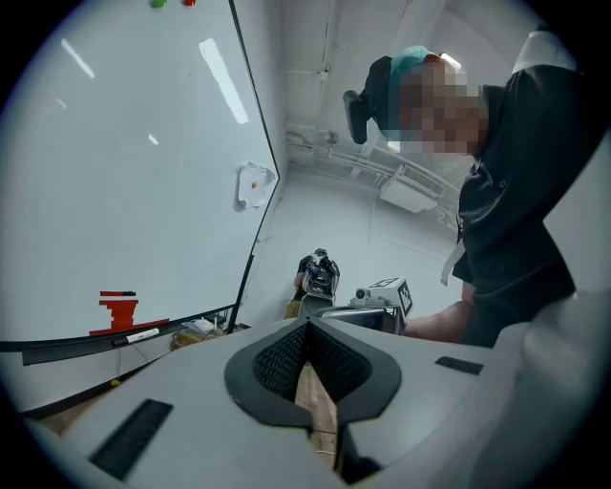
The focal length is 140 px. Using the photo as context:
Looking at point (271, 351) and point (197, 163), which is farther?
point (197, 163)

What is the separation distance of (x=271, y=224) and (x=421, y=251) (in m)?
2.86

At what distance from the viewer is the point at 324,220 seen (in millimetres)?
2428

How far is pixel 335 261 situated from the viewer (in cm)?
226.1

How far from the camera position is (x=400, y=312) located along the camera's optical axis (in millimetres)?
206

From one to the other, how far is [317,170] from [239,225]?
8.105 feet

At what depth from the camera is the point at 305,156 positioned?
2.36m

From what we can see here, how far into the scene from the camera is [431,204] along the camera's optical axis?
209.7 cm

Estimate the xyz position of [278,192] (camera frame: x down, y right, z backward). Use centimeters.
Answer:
(-90.4, -50.1, -239.2)

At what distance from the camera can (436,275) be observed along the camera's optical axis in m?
2.29

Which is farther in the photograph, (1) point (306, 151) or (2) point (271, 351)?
(1) point (306, 151)

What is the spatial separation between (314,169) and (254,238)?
2.35 meters

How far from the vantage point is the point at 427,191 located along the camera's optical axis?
1956mm

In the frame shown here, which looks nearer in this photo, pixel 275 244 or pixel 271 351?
pixel 271 351

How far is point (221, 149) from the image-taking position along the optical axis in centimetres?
39.5

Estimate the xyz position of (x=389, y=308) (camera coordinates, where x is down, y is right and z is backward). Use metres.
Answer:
(0.104, 0.133, -0.206)

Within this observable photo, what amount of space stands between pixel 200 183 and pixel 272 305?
2001 mm
